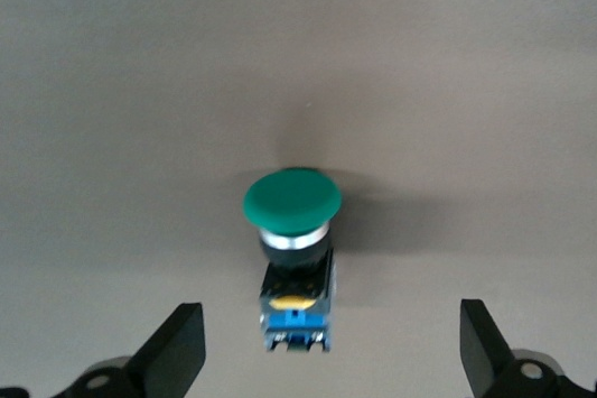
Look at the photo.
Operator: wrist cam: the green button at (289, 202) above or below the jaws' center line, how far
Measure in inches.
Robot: up: 1.6
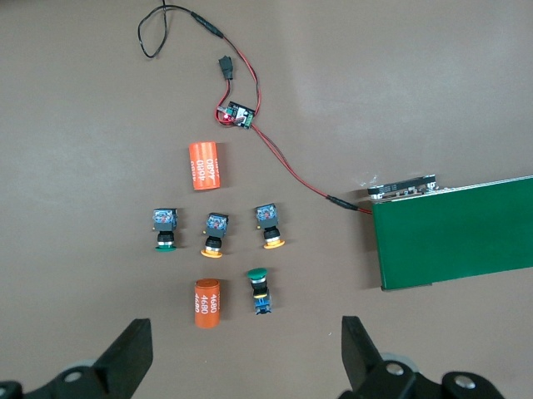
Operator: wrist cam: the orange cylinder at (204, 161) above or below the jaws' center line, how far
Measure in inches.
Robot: up: 3.9
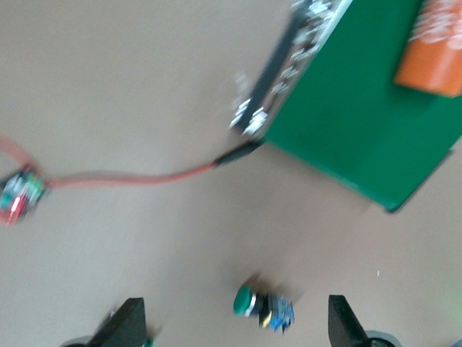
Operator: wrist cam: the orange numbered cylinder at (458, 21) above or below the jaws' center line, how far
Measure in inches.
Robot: up: 6.6
